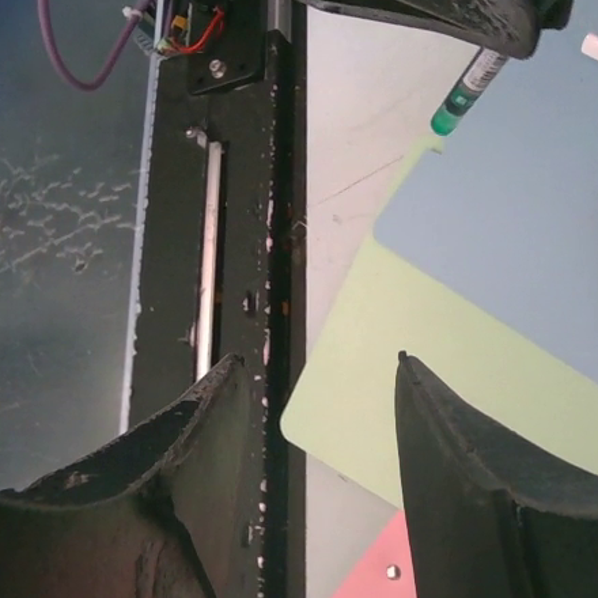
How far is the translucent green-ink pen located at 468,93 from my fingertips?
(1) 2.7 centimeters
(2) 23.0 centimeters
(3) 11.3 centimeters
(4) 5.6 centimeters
3
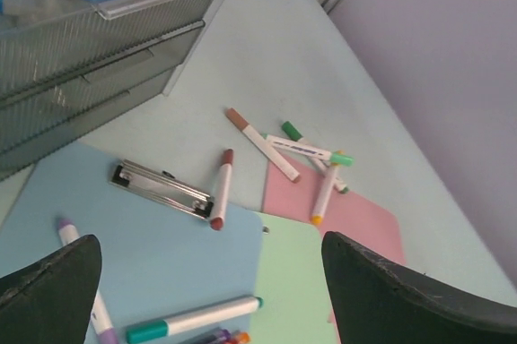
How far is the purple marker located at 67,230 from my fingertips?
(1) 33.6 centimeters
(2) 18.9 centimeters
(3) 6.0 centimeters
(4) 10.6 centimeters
2
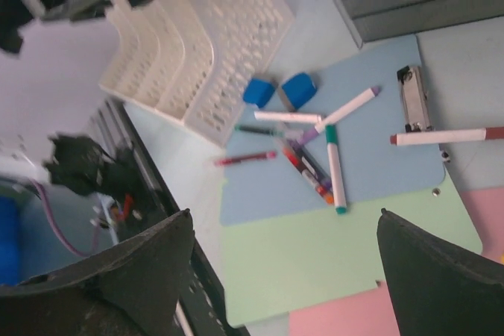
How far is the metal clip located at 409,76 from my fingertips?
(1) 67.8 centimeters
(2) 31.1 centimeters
2
